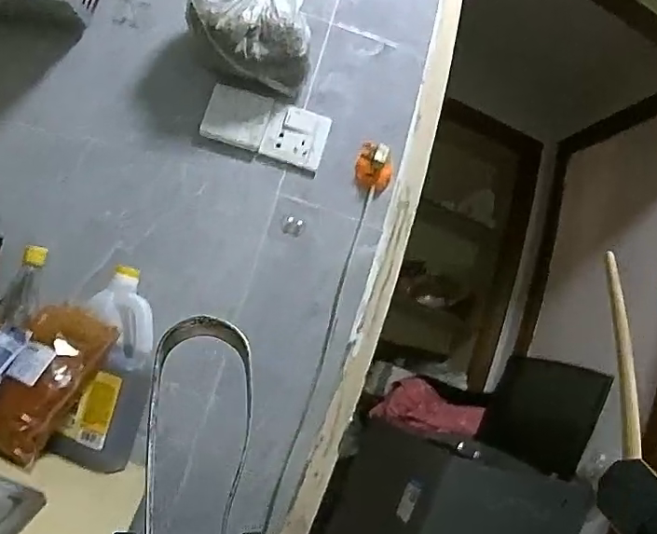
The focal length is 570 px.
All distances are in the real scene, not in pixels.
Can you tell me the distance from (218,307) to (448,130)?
1.77 meters

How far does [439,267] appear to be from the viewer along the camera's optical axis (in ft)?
7.31

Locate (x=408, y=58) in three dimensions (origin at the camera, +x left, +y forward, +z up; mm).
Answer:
(-139, 861, 331)

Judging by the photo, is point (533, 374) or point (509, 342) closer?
point (533, 374)

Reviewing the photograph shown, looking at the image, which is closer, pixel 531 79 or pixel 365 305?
pixel 365 305

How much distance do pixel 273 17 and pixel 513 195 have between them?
174.3cm

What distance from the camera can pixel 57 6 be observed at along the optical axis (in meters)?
0.68

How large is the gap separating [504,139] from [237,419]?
1.92 metres

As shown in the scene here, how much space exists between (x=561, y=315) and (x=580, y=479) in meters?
0.65

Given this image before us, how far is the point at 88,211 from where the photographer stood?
2.417 ft

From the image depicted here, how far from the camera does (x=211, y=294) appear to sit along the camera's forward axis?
2.494ft

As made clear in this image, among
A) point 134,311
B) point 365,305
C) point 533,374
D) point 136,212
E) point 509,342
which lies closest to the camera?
point 134,311

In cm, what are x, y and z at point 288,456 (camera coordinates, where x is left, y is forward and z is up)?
(5.2, 76.6, -26.2)

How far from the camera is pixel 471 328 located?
220.6 cm

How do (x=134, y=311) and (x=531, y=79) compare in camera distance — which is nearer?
(x=134, y=311)

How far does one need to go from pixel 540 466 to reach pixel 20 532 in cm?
135.9

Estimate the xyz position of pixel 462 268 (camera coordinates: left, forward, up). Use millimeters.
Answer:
(-535, 2244, 10)

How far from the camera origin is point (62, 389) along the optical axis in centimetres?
58.3

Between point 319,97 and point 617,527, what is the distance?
2.496ft

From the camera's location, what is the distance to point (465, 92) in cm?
223.0

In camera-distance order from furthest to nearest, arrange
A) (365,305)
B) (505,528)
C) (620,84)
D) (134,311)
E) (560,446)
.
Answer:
(620,84), (560,446), (505,528), (365,305), (134,311)

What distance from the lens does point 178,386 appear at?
0.74 meters

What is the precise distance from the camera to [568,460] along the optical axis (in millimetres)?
1334
